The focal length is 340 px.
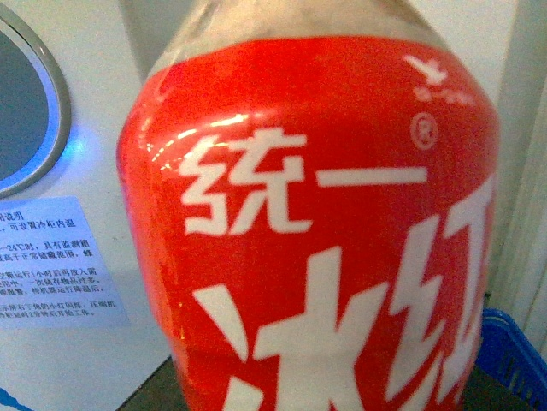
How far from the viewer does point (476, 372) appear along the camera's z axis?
0.206ft

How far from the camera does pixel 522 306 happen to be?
26.73 inches

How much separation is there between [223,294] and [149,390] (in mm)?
23

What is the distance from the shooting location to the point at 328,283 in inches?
2.84

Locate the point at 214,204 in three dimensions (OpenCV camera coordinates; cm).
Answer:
(-1.2, -0.1, 7.2)

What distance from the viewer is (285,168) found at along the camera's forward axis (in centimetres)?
6.7

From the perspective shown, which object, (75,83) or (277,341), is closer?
(277,341)

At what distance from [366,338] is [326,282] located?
1.8 cm

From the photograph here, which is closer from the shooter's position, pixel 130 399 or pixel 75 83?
pixel 130 399

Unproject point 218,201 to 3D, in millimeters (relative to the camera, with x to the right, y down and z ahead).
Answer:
(-12, -2, 72)

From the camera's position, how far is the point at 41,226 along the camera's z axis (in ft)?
0.580

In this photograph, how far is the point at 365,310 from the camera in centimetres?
7.6

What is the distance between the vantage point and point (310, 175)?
0.225ft

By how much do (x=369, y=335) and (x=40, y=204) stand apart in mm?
171

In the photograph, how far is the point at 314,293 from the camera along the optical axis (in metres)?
0.072

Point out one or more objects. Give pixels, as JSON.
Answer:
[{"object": "drink bottle", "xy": [317, 214]}, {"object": "blue mesh basket", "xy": [512, 342]}]
